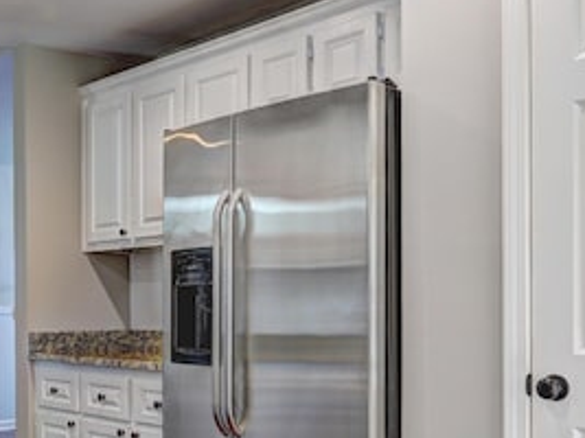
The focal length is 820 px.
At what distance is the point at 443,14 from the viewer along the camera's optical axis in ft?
8.17

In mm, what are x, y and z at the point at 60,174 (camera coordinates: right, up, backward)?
(-1176, 236, -4091)

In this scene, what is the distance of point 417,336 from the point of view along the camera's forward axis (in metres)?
2.44

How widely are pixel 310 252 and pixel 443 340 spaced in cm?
48

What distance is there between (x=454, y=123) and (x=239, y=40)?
1.31m

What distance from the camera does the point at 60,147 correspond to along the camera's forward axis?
13.5 ft

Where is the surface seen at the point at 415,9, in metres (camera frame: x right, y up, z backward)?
(0.34, 0.59, -2.56)

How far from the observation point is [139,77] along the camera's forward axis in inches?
154

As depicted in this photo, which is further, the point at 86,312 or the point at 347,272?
the point at 86,312

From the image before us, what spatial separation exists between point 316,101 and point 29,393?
7.14 feet

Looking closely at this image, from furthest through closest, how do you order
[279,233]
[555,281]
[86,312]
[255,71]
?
1. [86,312]
2. [255,71]
3. [279,233]
4. [555,281]

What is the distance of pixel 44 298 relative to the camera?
3937 millimetres

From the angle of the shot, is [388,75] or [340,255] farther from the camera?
[388,75]

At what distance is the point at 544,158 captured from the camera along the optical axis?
7.41ft

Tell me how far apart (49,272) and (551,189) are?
8.36 feet

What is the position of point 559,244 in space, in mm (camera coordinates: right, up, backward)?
(652, -72, -2210)

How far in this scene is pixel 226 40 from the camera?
3.50 metres

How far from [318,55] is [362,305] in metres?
1.13

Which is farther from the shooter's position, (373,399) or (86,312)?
(86,312)

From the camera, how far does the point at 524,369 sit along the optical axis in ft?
7.28

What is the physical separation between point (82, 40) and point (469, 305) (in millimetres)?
2569

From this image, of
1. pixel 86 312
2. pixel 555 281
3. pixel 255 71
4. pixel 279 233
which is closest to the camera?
pixel 555 281

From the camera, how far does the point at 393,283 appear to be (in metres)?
2.50
